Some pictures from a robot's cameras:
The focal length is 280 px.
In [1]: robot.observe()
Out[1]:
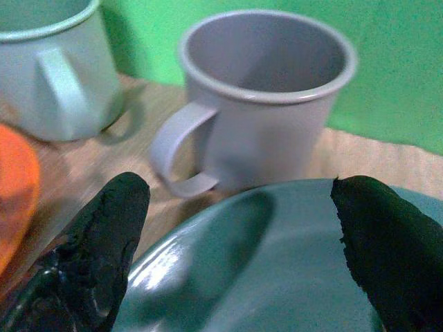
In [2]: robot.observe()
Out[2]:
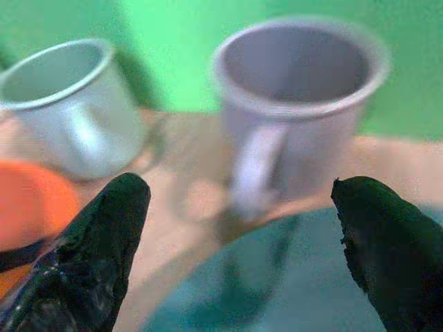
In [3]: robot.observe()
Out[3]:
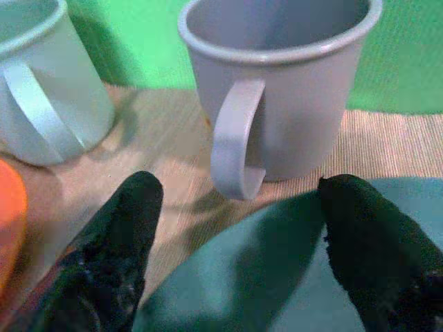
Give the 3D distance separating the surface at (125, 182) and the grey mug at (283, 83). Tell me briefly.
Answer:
Somewhere around 6.3 centimeters.
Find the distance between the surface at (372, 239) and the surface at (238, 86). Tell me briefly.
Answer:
About 6.4 centimeters, straight-line.
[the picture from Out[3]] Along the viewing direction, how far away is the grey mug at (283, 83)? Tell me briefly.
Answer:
I'd say 9.8 centimeters.
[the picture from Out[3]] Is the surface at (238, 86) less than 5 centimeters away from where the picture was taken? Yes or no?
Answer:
No
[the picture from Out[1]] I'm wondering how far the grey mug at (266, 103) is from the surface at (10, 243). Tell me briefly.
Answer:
Roughly 13.3 centimeters in a straight line.
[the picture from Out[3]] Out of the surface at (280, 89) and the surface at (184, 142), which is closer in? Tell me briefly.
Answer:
It looks like the surface at (280, 89) is nearer.
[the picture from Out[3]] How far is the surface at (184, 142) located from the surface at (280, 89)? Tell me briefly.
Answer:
They're about 9.6 centimeters apart.
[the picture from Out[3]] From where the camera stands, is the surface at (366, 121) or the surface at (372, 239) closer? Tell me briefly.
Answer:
The surface at (372, 239) is nearer the lens.
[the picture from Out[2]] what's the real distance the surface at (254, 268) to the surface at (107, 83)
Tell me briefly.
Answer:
My estimate is 14.5 centimeters.
